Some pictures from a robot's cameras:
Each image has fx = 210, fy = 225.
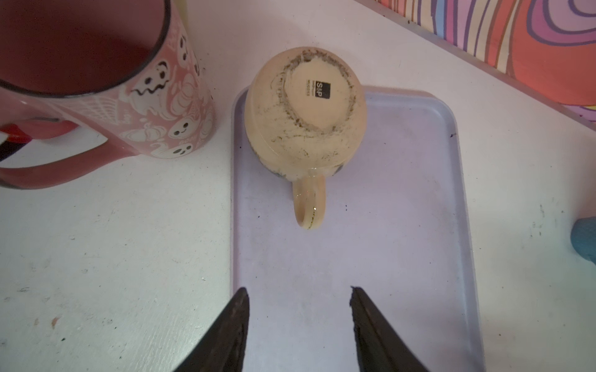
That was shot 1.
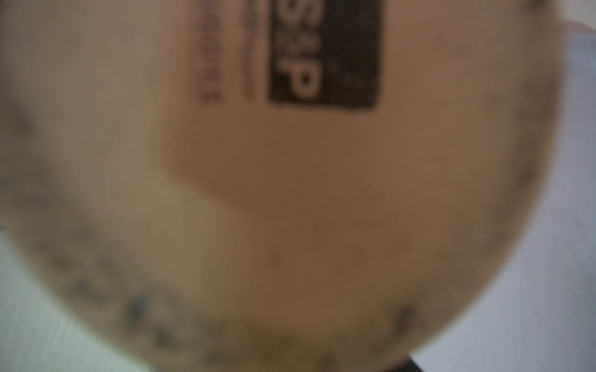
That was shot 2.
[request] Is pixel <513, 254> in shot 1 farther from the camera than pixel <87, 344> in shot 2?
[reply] Yes
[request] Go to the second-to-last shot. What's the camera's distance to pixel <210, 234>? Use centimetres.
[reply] 20.1
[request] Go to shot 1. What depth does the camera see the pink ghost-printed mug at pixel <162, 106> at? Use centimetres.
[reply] 12.3
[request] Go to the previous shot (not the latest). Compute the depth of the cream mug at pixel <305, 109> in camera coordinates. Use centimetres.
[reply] 13.8
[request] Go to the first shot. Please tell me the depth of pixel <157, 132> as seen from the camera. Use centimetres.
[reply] 14.0
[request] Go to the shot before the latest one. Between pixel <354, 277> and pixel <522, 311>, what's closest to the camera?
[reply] pixel <354, 277>
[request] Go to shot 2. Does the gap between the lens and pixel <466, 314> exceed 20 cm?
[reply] No
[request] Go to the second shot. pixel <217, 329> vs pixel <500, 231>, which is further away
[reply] pixel <500, 231>
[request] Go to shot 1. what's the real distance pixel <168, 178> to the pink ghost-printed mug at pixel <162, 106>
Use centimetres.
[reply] 9.7
